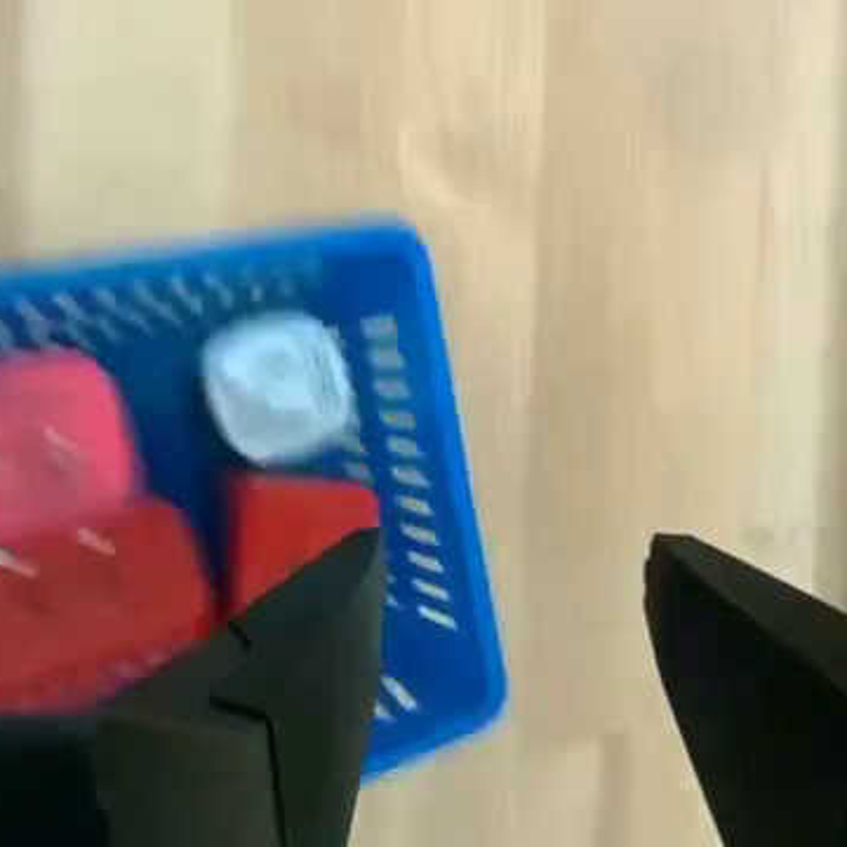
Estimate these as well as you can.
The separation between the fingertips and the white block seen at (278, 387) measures 76 mm.
